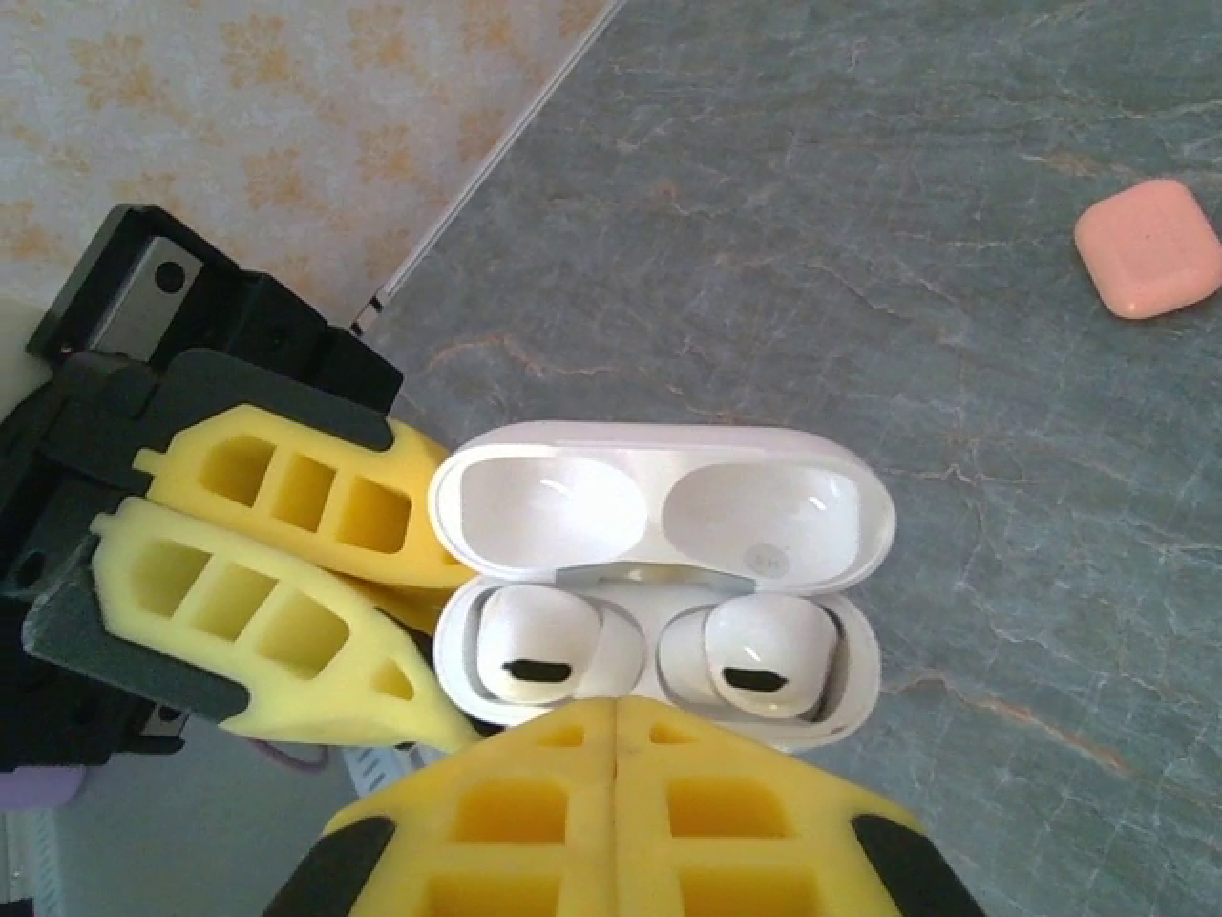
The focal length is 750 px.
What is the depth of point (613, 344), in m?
0.486
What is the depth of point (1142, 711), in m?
0.284
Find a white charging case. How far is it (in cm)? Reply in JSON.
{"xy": [659, 503], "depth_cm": 9.6}
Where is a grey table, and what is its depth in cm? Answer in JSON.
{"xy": [917, 151], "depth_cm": 40.9}
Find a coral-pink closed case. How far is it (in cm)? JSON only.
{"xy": [1148, 249], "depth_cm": 31.3}
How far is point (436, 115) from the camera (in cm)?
65.7
